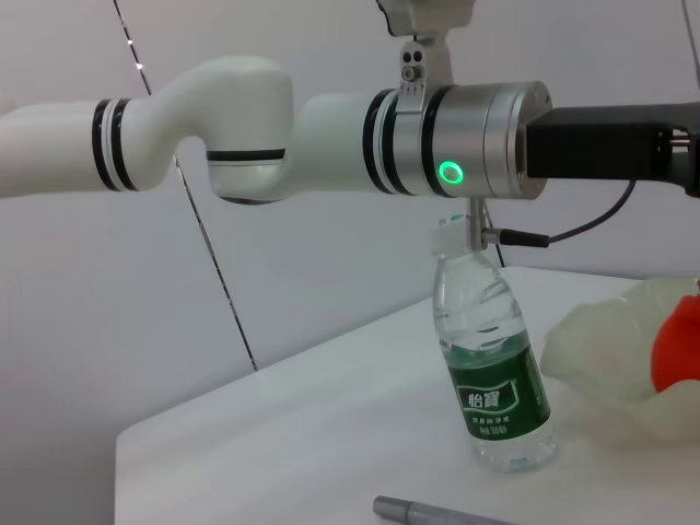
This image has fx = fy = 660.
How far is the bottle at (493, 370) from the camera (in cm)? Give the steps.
Real size ≈ 17.6 cm
Edges: (449, 222), (523, 471)
Size in the image = sqrt((523 - 449)^2 + (471 - 222)^2) = 260 px
Distance from the camera = focal length * real size / size in the image = 660 * 17.6 / 260 = 44.7 cm
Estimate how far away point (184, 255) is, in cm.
86.4
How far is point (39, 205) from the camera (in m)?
0.805
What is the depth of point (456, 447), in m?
0.515
